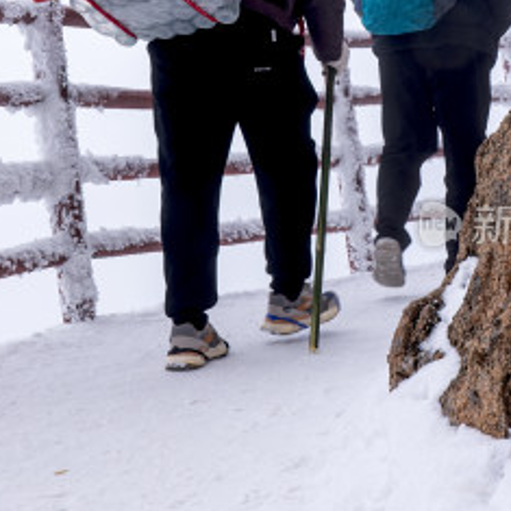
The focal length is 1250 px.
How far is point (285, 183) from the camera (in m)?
3.679
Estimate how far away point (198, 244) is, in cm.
360.2
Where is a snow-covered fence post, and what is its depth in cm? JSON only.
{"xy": [64, 166], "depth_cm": 438.0}
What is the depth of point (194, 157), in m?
3.565
